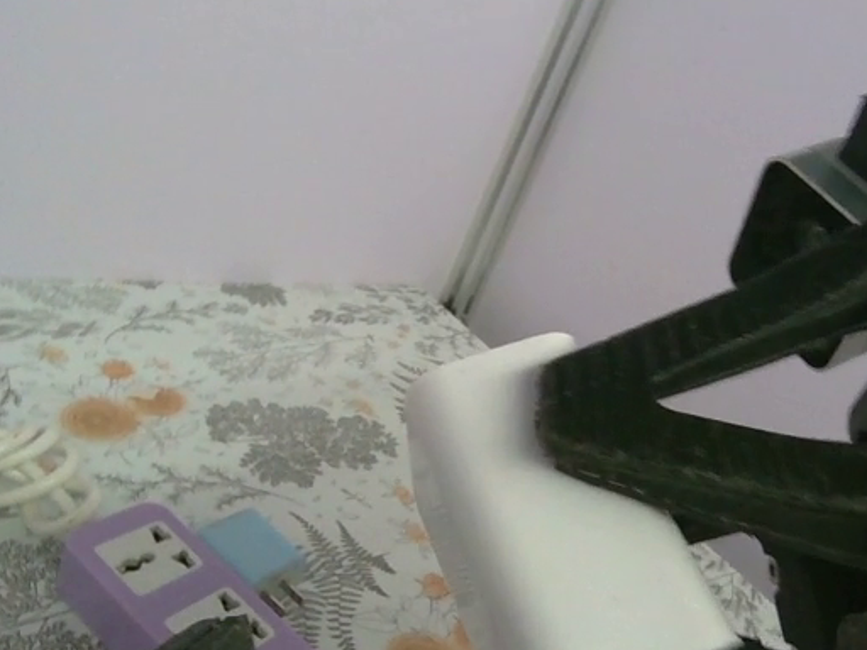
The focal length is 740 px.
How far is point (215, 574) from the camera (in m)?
0.336
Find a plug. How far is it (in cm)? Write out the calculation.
Pixel: (242, 537)
Edge pixels: (225, 518), (295, 589)
Size in pixels = √((295 − 225)² + (589 − 518)²) = 100 px
Physical size ≈ 5.2 cm
Distance from the camera = focal length × physical size ÷ size in pixels = 740 × 5.2 ÷ 100 = 38.5 cm
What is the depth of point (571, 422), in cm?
9.6
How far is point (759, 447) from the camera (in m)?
0.092
